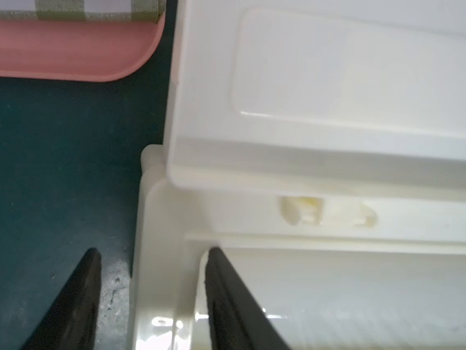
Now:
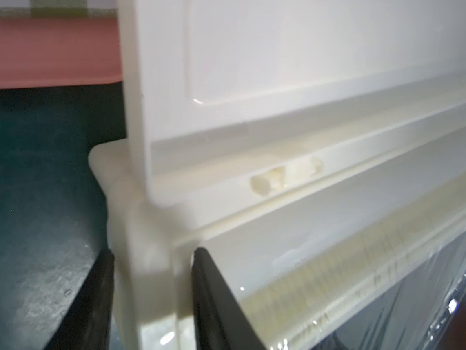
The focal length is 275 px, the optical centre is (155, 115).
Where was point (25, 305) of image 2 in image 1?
[16, 275]
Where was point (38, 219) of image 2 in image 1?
[34, 199]
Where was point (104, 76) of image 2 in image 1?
[101, 74]
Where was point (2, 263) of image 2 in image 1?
[1, 231]
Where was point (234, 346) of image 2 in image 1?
on the gripper
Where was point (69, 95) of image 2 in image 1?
[70, 90]
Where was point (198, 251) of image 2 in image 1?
moved
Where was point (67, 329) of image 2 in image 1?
on the gripper
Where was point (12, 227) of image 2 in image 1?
[12, 200]
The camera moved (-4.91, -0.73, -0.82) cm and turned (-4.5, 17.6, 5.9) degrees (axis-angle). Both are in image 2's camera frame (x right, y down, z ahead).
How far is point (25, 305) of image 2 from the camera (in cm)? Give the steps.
Match in image 1: (16, 275)
Lens distortion: small, but non-square pixels can throw off triangulation
Estimated depth: about 14.2 cm
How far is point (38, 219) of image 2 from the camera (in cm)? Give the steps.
Match in image 1: (34, 199)
Lens distortion: small, but non-square pixels can throw off triangulation
Estimated depth: about 14.0 cm
